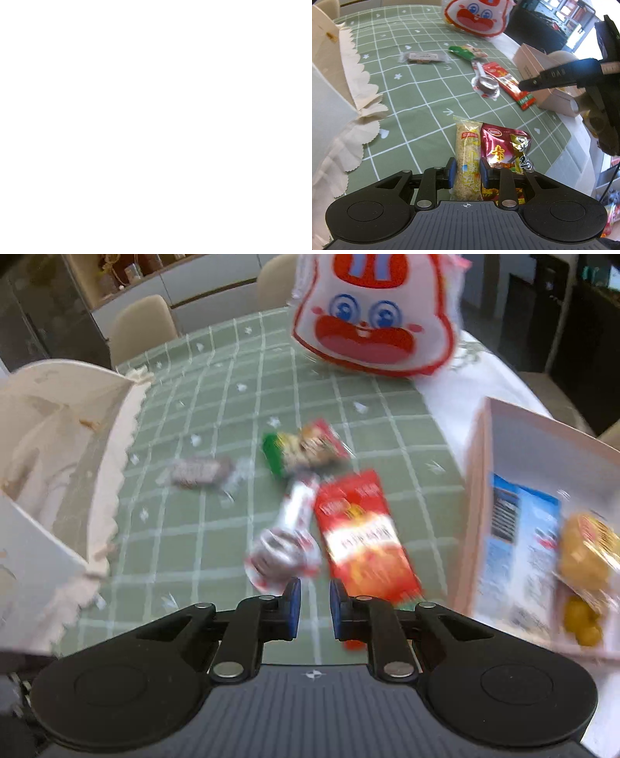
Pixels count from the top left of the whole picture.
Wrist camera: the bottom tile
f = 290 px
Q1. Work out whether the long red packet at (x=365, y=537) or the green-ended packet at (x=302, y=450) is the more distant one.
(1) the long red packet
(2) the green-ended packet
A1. (2) the green-ended packet

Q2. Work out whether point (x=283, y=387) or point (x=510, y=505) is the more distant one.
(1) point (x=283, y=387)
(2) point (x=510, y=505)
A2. (1) point (x=283, y=387)

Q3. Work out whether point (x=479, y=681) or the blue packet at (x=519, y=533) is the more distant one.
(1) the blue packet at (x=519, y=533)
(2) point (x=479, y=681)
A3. (1) the blue packet at (x=519, y=533)

